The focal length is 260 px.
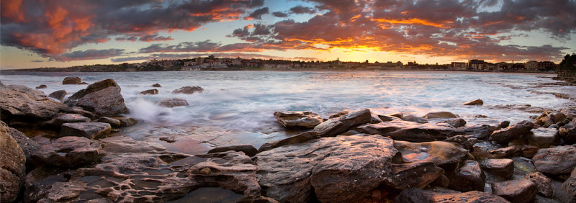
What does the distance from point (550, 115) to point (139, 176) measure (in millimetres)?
10088

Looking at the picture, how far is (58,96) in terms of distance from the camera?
511 inches

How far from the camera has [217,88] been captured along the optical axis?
22.8m

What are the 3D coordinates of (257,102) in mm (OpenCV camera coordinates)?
(-1663, 59, 14336)

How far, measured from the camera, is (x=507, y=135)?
5.78m

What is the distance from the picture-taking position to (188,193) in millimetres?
3094

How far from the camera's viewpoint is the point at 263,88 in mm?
24062

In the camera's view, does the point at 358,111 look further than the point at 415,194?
Yes

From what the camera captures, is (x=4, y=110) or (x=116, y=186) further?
(x=4, y=110)

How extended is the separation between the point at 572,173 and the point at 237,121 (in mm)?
7709

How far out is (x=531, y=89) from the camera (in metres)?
22.5

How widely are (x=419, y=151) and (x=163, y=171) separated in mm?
3909

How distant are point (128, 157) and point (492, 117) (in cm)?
1092

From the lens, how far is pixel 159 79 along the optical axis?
40.7 m

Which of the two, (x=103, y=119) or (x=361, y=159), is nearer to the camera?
(x=361, y=159)

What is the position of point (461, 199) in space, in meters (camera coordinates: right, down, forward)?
(1.90, 1.07, 2.89)

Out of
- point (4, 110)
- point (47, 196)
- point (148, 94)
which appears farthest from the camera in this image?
point (148, 94)

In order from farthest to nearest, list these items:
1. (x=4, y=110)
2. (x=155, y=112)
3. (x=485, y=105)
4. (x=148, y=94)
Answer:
(x=148, y=94) → (x=485, y=105) → (x=155, y=112) → (x=4, y=110)

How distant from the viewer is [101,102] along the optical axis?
29.3ft

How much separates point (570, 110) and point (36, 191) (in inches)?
484

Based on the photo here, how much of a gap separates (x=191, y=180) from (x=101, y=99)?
7834mm

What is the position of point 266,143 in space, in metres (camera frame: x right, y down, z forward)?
(-0.41, 0.82, 5.14)

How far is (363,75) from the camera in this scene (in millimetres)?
67688
